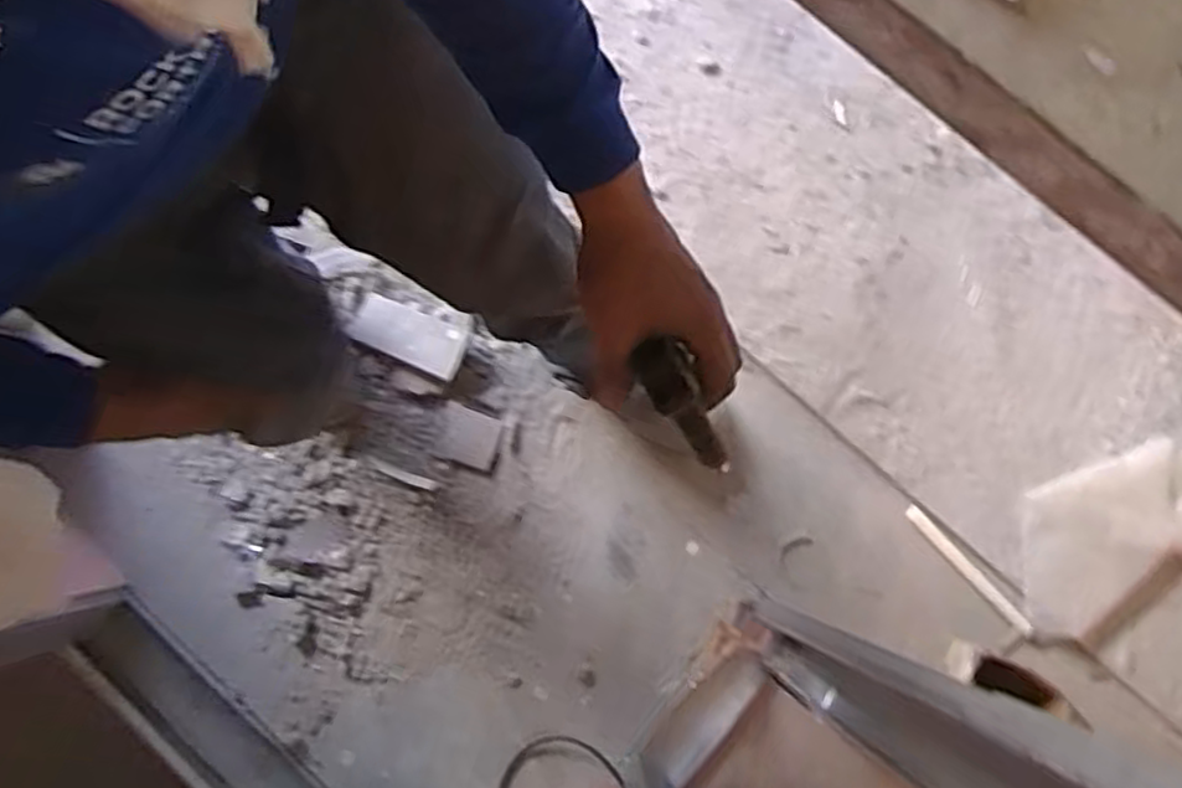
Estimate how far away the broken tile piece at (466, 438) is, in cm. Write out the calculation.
Opposite edges: (437, 421), (504, 449)
Actual span ≈ 10.5 cm
Span in the image = √((504 - 437)² + (449 - 421)²) = 73 px
Focal length ≈ 850 px
Depth = focal length · actual span / span in the image = 850 · 10.5 / 73 = 122.3 cm
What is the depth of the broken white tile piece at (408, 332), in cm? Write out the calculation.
Opposite edges: (353, 307), (463, 361)
Actual span ≈ 18.1 cm
Span in the image = √((463 - 353)² + (361 - 307)²) = 123 px
Depth = focal length · actual span / span in the image = 850 · 18.1 / 123 = 125.1 cm
